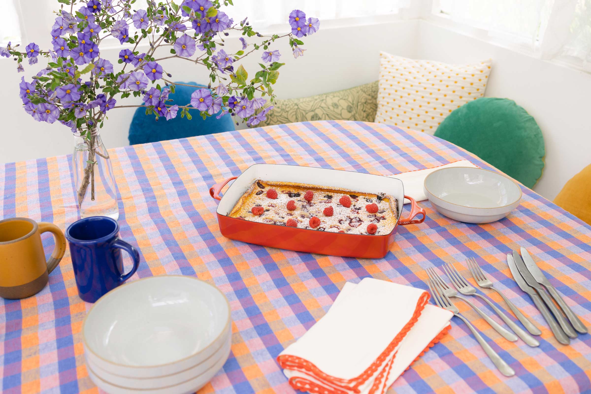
Looking at the white pillow with yellow dots near column 426, row 91 and the white ceramic bowl near column 155, row 326, the camera sits closer to the white ceramic bowl.
The green floral cushion near column 328, row 107 and the golden baked crust near column 317, row 208 sit about 3.7 feet from each other.
The camera's distance to the red baking dish near column 310, row 235 comes out to 4.1 feet.
The vector from the red baking dish near column 310, row 235 to the white ceramic bowl near column 155, row 326 has a length of 1.0 feet.
The range from the camera to the golden baked crust near column 317, row 208 is 4.4 feet.
The front-to-back separation from the teal round cushion near column 498, row 136 back to point column 371, row 35 is 1.6 feet.
The depth of the green floral cushion near column 328, row 107 is 7.9 feet.
